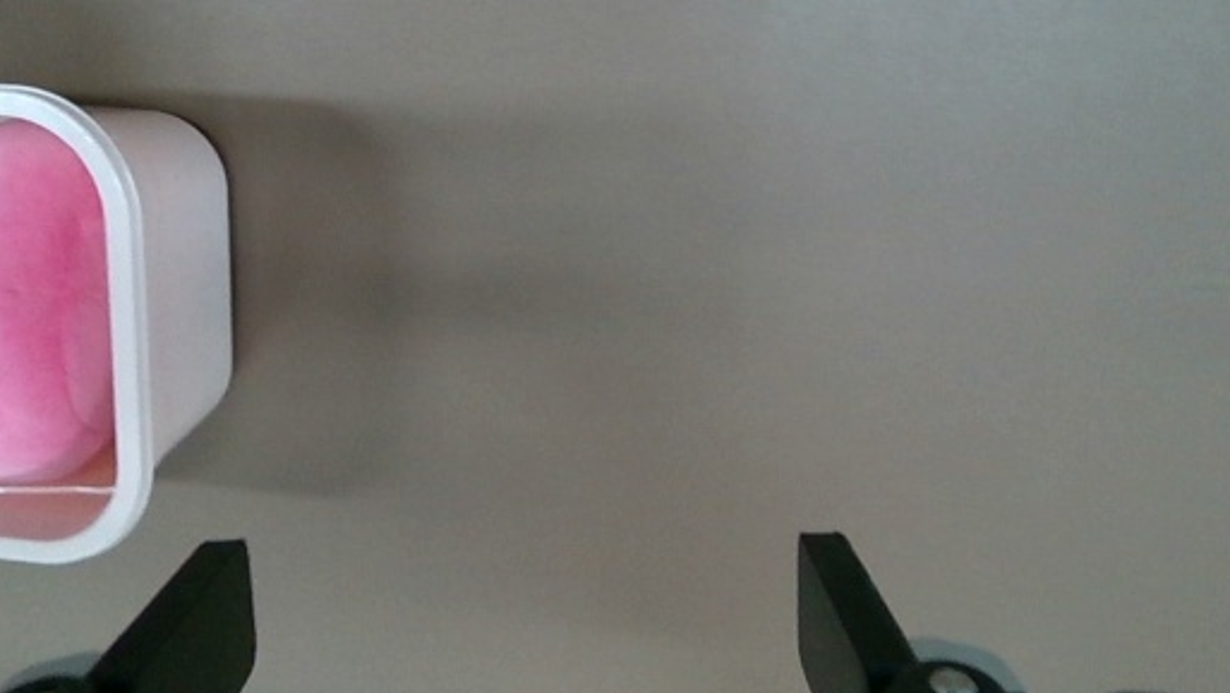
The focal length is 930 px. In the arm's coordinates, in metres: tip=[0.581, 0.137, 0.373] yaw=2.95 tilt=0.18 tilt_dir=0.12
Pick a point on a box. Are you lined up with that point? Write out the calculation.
Box: at (181, 272)
Spot straight below the gripper: (673, 210)
Offset right in the image ≈ -0.250 m
Offset up in the image ≈ -0.023 m
Image right, in the arm's axes = (cos(yaw), sin(yaw)) = (cos(2.95), sin(2.95)) = (-0.982, 0.190)
Image up, in the arm's axes = (-sin(yaw), cos(yaw)) = (-0.190, -0.982)
Move = offset right × image right + offset up × image up = -0.250 × (-0.982, 0.190) + (-0.023) × (-0.190, -0.982) = (0.250, -0.025) m
Goal = tip + move = (0.581, 0.137) + (0.250, -0.025) = (0.831, 0.112) m
Length of the move = √(0.250² + (-0.025)²) = 0.251 m
Lined up (within 0.02 m)? 0.251 ≥ 0.02, so no
